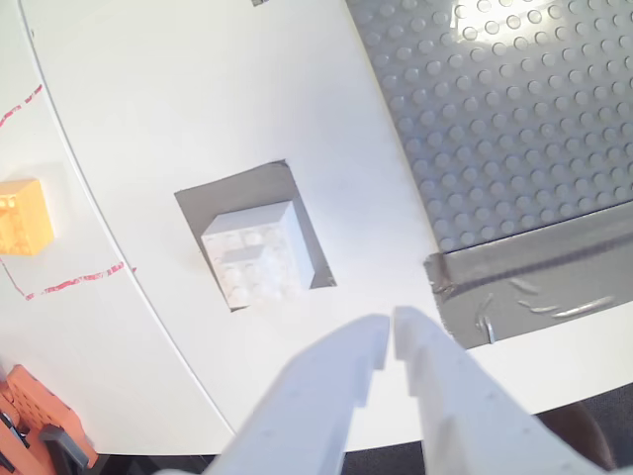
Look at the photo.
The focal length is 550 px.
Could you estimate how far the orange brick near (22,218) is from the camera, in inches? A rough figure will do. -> Approximately 8 in.
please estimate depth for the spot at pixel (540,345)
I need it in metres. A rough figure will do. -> I'd say 0.22 m.
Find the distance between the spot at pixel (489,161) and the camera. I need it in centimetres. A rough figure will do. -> Roughly 18 cm from the viewpoint.
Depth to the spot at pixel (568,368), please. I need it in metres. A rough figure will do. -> It's 0.22 m away.
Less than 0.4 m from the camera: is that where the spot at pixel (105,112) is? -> Yes.
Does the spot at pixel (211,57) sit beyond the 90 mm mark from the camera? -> Yes.
